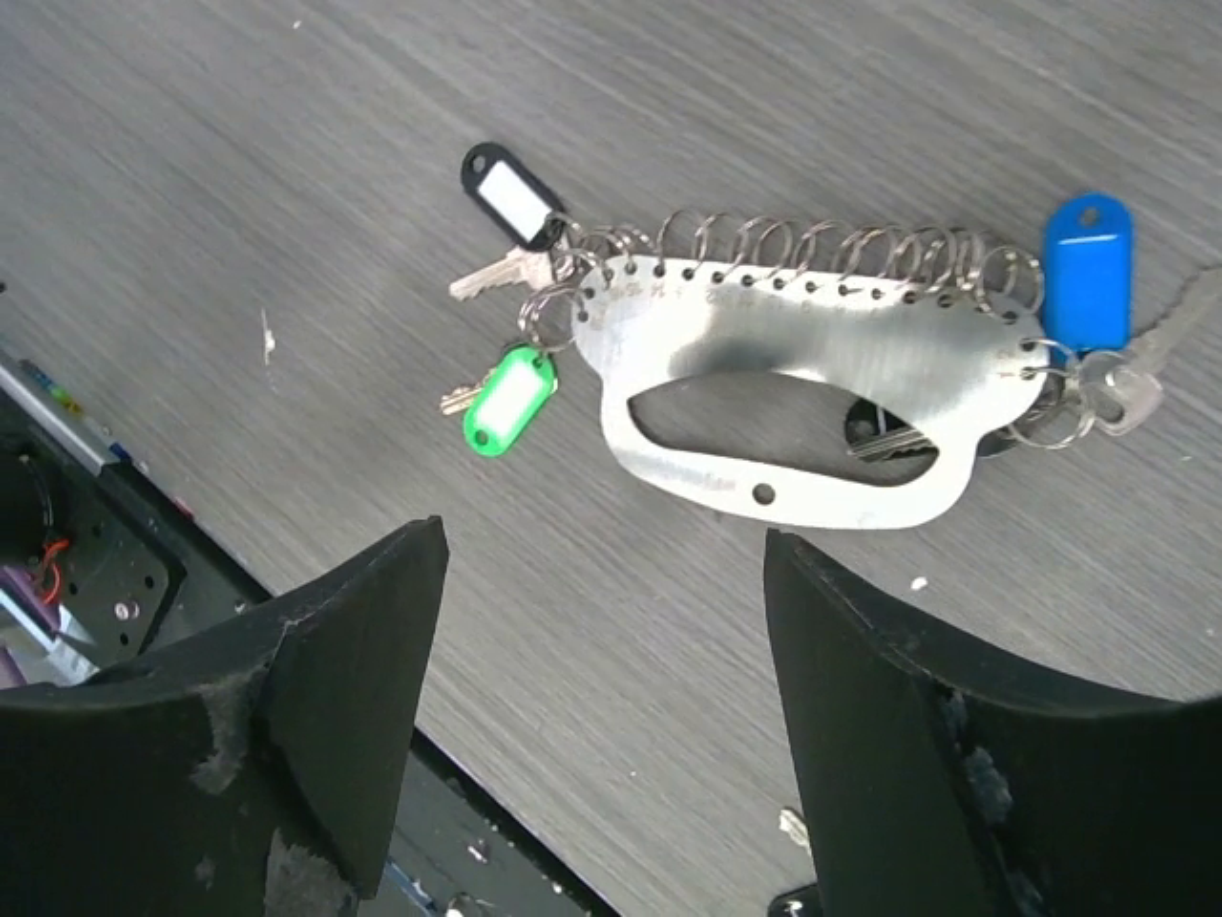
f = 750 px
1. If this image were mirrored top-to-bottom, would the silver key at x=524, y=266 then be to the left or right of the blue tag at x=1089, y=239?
left
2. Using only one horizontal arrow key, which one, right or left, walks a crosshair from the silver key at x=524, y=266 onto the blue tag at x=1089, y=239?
right
